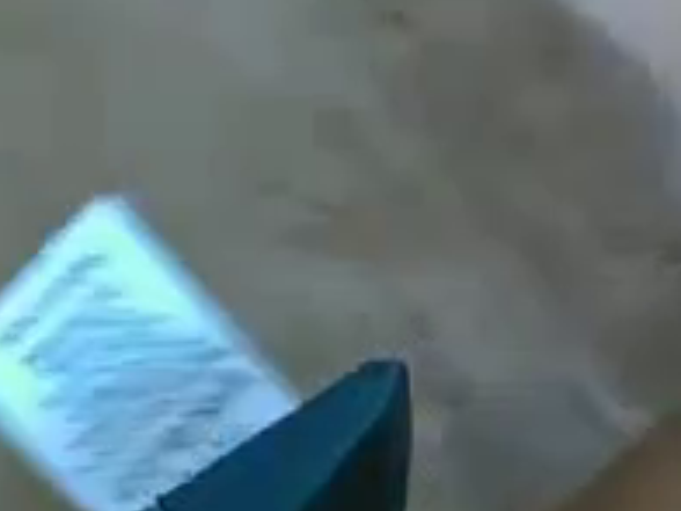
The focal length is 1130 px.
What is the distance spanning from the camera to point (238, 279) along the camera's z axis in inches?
5.26

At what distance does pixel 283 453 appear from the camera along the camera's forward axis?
0.277 feet

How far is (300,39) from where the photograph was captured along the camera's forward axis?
132 mm

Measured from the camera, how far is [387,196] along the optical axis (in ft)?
0.426

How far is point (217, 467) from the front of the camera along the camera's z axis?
3.25 inches

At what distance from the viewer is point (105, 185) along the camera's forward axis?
0.138 m

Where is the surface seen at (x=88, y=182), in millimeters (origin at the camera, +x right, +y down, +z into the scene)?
(-28, -9, 139)

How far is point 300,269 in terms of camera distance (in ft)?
0.434

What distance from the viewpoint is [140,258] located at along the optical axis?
0.443ft

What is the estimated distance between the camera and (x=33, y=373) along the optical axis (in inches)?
5.43

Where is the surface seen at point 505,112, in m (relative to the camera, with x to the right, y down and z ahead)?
(0.019, -0.016, 0.126)

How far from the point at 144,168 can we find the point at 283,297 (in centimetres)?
2.2

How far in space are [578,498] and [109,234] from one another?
0.062 meters

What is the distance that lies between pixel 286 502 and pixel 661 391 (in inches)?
2.37

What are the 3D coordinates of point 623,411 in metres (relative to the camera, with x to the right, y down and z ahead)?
(0.032, 0.018, 0.123)

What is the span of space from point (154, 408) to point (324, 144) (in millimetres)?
35

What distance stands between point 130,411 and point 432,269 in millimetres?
38
